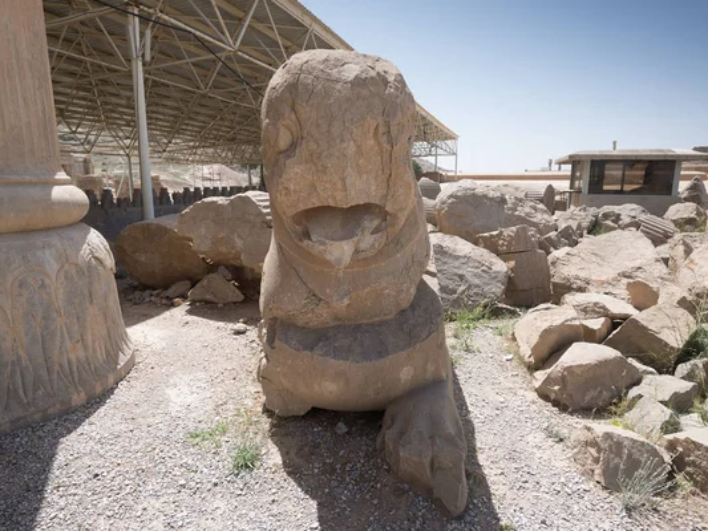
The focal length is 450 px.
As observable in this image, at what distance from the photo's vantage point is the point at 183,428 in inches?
83.8

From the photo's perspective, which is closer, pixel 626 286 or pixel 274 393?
pixel 274 393

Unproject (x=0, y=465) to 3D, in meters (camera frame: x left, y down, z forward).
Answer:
(1.44, 0.81, 1.83)

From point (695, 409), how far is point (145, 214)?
616cm

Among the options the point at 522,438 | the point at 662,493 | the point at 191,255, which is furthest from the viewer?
the point at 191,255

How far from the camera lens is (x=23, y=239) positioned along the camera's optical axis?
218 cm

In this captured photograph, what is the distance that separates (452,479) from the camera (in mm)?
1605

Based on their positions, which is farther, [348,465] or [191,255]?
[191,255]

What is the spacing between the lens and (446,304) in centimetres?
357

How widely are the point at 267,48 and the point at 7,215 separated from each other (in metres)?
7.65

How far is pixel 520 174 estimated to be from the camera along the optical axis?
22140 millimetres

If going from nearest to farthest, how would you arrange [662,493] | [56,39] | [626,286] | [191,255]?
[662,493]
[626,286]
[191,255]
[56,39]

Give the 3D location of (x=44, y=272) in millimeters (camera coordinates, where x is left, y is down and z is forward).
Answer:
(1505, 36, 2190)

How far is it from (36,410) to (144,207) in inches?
181

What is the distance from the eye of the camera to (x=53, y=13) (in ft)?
24.4

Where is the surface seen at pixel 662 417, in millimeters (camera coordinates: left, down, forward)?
(-1385, 684, 2046)

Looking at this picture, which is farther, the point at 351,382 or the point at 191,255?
the point at 191,255

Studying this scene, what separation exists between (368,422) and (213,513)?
77 centimetres

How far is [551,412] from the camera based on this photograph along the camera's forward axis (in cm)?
237

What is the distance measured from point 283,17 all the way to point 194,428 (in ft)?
24.7

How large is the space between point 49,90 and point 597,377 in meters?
3.30

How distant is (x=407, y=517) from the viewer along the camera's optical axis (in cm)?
161

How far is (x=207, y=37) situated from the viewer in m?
6.64
